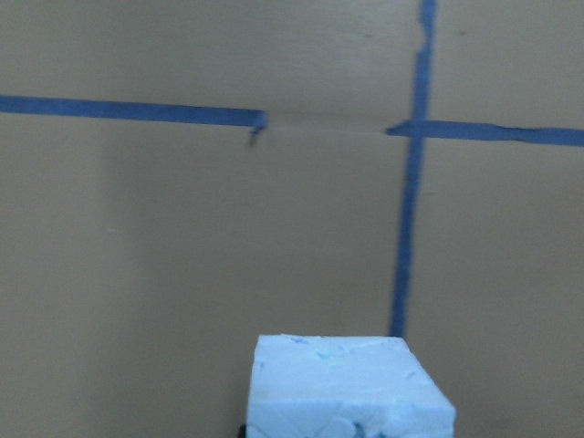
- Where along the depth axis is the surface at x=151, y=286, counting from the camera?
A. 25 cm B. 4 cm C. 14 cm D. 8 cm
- A
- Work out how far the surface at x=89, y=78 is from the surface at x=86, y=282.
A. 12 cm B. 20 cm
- A
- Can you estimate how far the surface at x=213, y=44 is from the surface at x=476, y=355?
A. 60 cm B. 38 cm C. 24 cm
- C
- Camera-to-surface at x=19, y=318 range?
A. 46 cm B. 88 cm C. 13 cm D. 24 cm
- D
